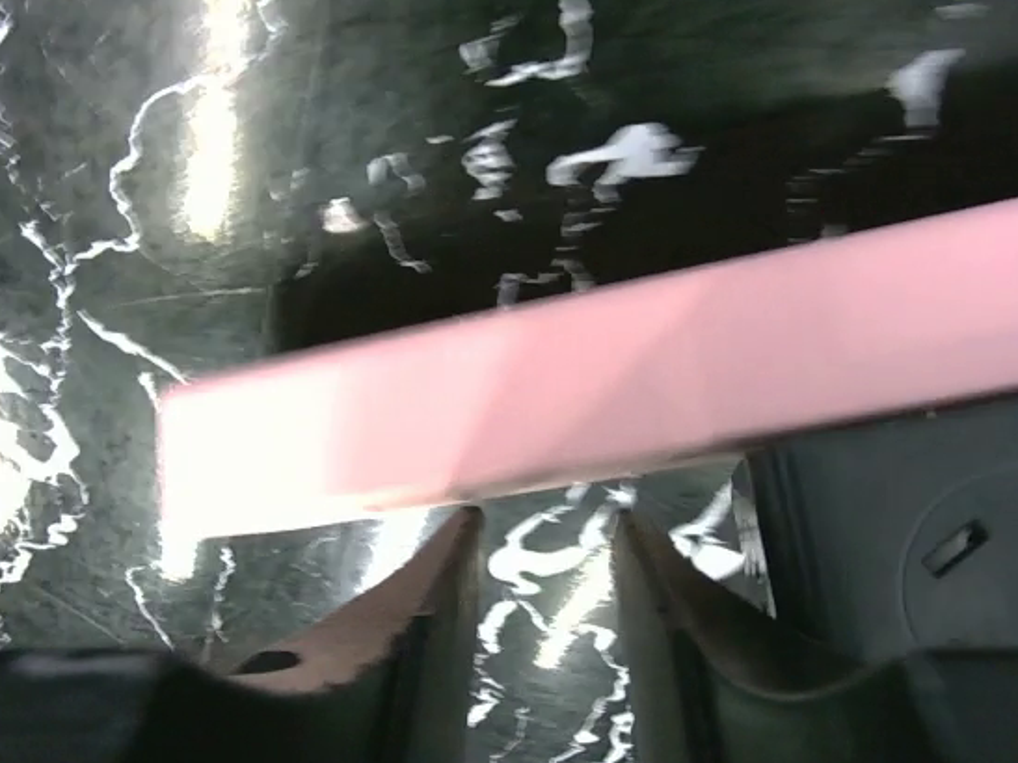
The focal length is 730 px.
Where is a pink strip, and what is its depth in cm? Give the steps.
Position in the image: (613, 380)
Endpoints: (640, 281), (677, 456)
Apparent span = sqrt((677 - 640)^2 + (456 - 281)^2) = 179 px
True span: about 2.9 cm
Distance = focal length * true span / apparent span = 730 * 2.9 / 179 = 11.8 cm
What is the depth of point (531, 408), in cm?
11.7
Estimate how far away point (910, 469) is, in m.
0.10
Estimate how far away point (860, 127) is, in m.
0.12
